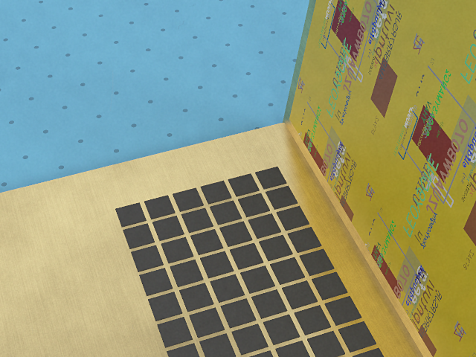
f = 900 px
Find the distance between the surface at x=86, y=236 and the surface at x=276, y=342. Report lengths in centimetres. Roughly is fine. 14 cm.
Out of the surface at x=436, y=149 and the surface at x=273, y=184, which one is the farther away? The surface at x=273, y=184.
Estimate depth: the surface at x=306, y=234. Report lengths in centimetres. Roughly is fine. 56 cm.
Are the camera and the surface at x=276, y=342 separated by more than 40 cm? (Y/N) Y.
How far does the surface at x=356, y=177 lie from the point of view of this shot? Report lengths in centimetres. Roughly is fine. 54 cm.
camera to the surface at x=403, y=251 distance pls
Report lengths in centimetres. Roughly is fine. 50 cm.
